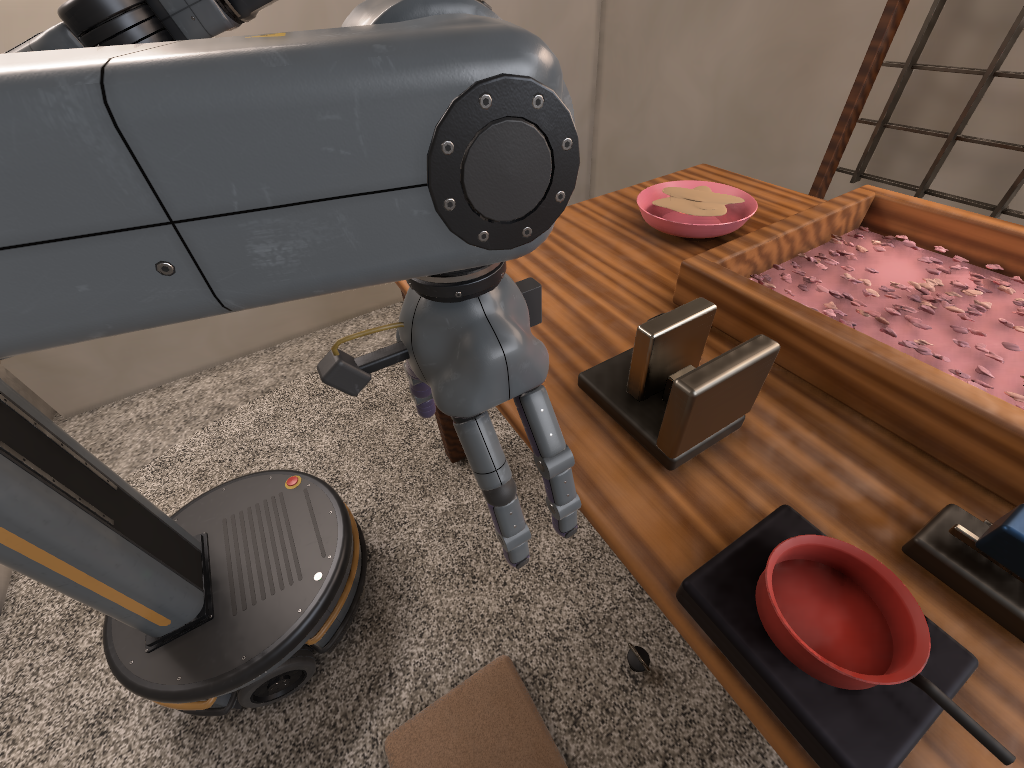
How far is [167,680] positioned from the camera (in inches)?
36.89

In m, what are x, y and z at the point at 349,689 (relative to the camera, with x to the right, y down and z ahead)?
(-0.427, 0.803, 1.125)

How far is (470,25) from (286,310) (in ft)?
7.732

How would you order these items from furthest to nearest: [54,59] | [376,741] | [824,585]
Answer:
[376,741] → [824,585] → [54,59]

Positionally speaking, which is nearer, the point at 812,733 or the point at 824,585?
the point at 812,733

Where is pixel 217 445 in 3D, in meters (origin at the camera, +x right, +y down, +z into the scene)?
(-1.212, 0.253, 1.764)

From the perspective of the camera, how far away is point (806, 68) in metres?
1.495

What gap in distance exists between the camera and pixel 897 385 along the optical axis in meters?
0.604

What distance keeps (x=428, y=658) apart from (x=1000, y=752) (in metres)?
1.133

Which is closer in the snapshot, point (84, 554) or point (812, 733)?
point (812, 733)

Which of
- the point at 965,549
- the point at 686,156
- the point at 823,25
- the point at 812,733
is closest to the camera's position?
the point at 812,733

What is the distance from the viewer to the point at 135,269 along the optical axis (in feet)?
0.363

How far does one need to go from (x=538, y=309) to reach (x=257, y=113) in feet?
0.702

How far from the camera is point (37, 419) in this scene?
0.771 metres

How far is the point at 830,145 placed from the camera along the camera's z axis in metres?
1.373

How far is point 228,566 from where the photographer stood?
1114mm

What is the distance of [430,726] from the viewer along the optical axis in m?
1.020

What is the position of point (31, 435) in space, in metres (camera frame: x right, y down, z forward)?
(-0.830, 0.089, 0.740)

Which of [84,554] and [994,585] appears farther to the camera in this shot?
[84,554]

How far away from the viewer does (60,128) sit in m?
0.090

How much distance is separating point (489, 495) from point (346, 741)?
1.180m

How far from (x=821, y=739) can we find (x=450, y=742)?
919 millimetres

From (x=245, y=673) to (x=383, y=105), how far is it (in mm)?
1227
